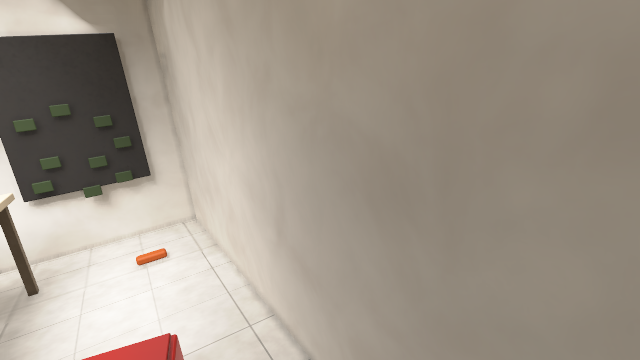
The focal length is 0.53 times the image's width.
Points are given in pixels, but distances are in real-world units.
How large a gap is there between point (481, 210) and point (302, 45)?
0.647 meters

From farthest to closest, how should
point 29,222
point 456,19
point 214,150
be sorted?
point 29,222 → point 214,150 → point 456,19

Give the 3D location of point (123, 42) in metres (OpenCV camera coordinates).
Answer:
(-1.715, -1.200, 3.034)

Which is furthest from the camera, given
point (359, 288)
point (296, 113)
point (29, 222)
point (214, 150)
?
point (29, 222)

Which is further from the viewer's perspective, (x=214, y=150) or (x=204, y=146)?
(x=204, y=146)

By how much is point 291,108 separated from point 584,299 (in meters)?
0.870

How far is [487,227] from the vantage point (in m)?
0.583

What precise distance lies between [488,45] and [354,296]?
2.560 feet

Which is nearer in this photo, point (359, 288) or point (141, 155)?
point (359, 288)

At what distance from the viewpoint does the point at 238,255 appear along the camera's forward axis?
2297mm

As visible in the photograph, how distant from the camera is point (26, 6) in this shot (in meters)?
2.680

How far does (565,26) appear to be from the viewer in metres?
0.420

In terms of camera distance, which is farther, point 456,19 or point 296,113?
point 296,113

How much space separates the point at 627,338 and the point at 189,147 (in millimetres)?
2943

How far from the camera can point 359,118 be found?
2.671 feet

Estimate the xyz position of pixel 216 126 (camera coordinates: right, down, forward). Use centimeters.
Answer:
(-59.0, -30.5, 198.2)

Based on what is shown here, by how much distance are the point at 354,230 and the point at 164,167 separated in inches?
114.34

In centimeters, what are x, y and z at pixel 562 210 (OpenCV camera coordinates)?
(33.0, 4.2, 47.3)

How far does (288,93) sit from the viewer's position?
110.0 centimetres

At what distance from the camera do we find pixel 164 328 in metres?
1.877

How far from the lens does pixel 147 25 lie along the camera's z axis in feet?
10.184

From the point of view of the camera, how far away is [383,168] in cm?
78.2

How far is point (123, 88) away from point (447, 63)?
316.2 cm
